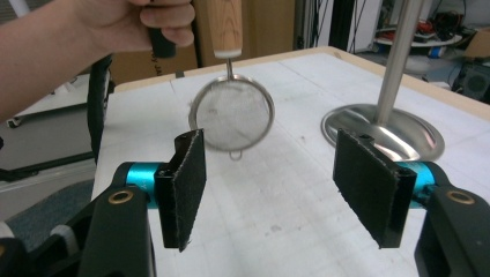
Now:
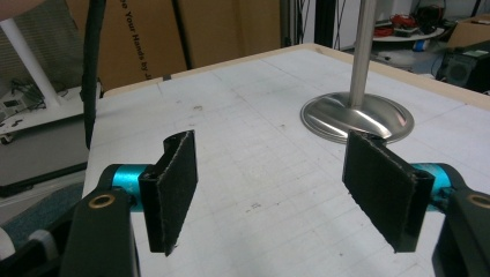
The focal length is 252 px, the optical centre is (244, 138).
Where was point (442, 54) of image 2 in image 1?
[459, 63]
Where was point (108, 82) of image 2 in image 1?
[119, 76]
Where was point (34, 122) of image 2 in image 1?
[42, 108]
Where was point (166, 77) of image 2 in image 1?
[179, 75]
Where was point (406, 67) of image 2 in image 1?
[420, 74]
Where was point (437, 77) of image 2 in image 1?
[453, 88]
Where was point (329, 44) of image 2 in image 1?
[344, 47]
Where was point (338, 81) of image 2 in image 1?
[359, 91]
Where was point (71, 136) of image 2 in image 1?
[78, 124]
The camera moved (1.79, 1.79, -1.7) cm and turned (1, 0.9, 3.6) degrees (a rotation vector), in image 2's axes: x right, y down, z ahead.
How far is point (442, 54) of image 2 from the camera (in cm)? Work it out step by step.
In image 1: (459, 63)
Lens distortion: small
Without the rotation = (459, 63) rotated by (-1, -0.9, -3.6) degrees = (446, 56)
Disparity in x = 446 - 442 = 4 px, too small to triangulate
Depth ≈ 251.7 cm
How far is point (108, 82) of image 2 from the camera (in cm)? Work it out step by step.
In image 1: (119, 76)
Lens distortion: small
Without the rotation = (119, 76) rotated by (-1, -0.9, -3.6) degrees = (111, 88)
Disparity in y = 88 - 82 = 6 px, too small to triangulate
Depth ≈ 158.9 cm
